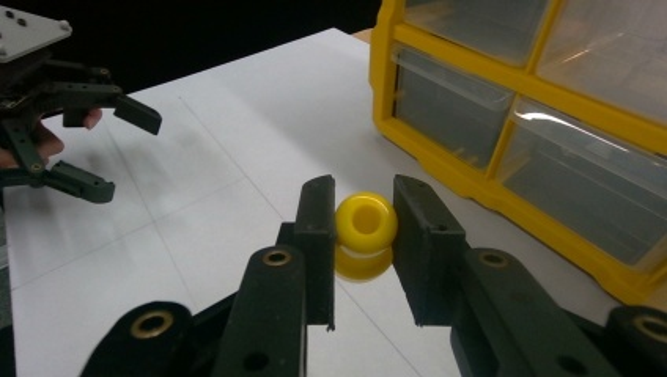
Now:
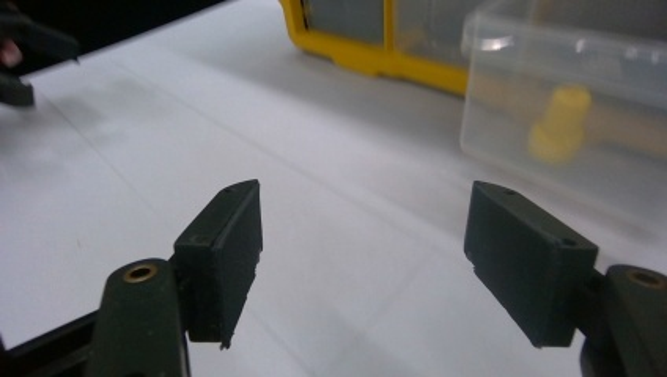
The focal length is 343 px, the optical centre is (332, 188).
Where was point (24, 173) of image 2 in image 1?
[87, 248]
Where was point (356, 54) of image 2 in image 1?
[448, 168]
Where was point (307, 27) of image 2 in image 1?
[395, 114]
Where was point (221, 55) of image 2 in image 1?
[293, 117]
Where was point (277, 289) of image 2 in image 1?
out of view
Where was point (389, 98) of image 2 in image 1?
[479, 232]
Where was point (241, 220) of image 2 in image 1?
on the gripper
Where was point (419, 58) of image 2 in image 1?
[523, 198]
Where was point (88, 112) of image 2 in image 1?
[154, 172]
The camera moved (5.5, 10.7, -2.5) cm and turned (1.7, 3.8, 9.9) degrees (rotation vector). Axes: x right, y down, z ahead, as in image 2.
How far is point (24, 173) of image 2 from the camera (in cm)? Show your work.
Match in image 1: (87, 248)
Lens distortion: small
With the camera's turn undone = (87, 248) rotated by (-1.7, -3.8, -9.9) degrees = (65, 308)
Parallax in y = 308 − 173 = 135 px
Pixels from centre = 308 − 188 = 120 px
Depth = (focal length × move down − pixels from centre × move ahead) ÷ parallax = (343 × 10.7 − 120 × (-2.5)) ÷ 135 = (3670.1 − (-300)) ÷ 135 = 3970.1 ÷ 135 = 29.4 cm
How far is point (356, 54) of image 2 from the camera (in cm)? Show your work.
Match in image 1: (448, 168)
Lens distortion: small
With the camera's turn undone = (448, 168) rotated by (-1.7, -3.8, -9.9) degrees = (419, 161)
Parallax in y = 161 − 54 = 107 px
Pixels from centre = 161 − 188 = -27 px
Depth = (focal length × move down − pixels from centre × move ahead) ÷ parallax = (343 × 10.7 − (-27) × (-2.5)) ÷ 107 = (3670.1 − 67.5) ÷ 107 = 3602.6 ÷ 107 = 33.7 cm
